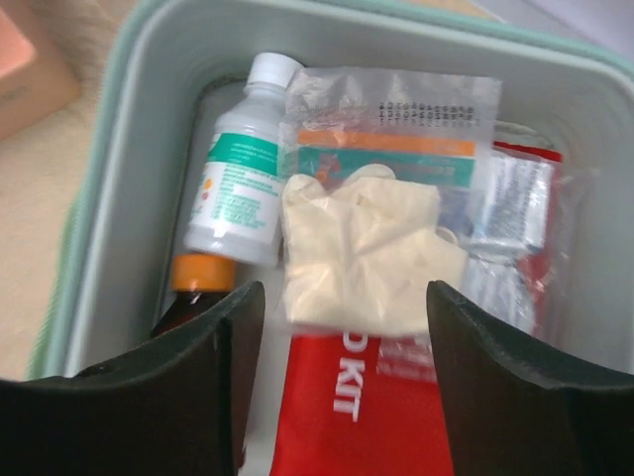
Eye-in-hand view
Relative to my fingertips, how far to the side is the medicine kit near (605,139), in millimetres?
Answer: Just about 124 mm to the right.
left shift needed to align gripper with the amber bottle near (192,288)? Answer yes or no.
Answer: Yes.
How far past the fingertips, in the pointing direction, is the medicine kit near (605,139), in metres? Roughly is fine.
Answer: 0.09 m along the approach axis.
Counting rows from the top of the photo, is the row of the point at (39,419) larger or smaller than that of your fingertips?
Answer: The row number is larger for the point at (39,419).
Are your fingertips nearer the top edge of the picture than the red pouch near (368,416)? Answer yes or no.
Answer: Yes.
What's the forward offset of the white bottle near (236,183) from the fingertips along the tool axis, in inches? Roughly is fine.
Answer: Looks like 2 in.
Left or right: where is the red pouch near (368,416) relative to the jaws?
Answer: Confirmed: right.
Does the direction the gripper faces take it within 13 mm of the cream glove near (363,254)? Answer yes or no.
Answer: No.
